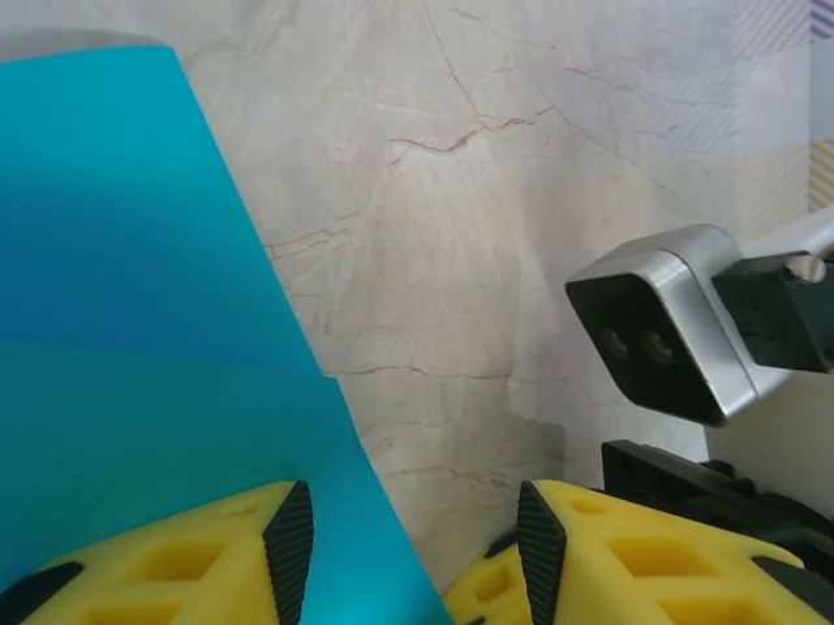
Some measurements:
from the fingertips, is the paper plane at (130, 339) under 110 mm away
yes
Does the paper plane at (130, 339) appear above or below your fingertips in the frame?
above
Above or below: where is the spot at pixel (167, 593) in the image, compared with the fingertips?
below
